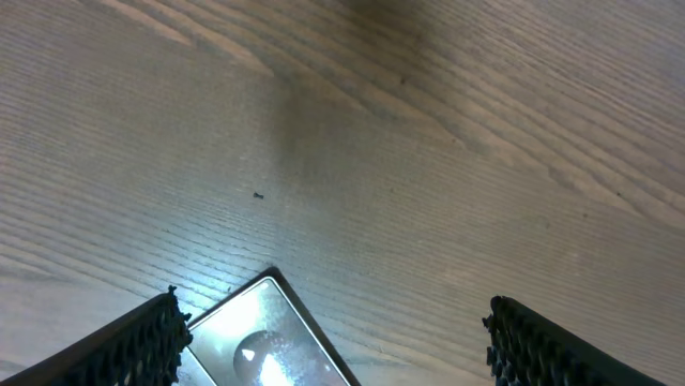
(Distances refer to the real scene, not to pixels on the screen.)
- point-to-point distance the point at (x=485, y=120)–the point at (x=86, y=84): 0.30 metres.
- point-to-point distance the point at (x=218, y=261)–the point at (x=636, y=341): 0.38 metres.
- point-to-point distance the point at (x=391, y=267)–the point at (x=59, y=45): 0.28 metres.
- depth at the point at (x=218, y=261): 0.25 metres.
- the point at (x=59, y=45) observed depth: 0.23 metres.
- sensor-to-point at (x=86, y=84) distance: 0.24 metres.
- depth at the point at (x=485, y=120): 0.29 metres.
